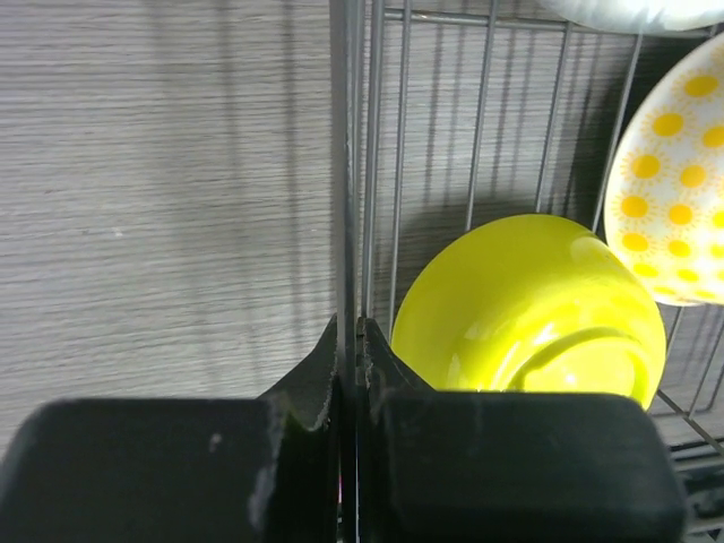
please estimate depth for the spot at (x=76, y=106)
Give it in metres. 0.157 meters
Which is closer: the spot at (x=677, y=355), the spot at (x=44, y=230)? the spot at (x=44, y=230)
In this picture, how far from the camera is the spot at (x=74, y=261), in metres? 0.178 meters
Estimate the true distance between the spot at (x=370, y=94) and the spot at (x=76, y=106). Give it in metres. 0.107 meters
depth of the spot at (x=370, y=94)
Give it in metres. 0.173 meters
the depth at the spot at (x=398, y=263), in metres? 0.205 meters
What distance separates the spot at (x=156, y=368) from the camera, in metres? 0.203 meters
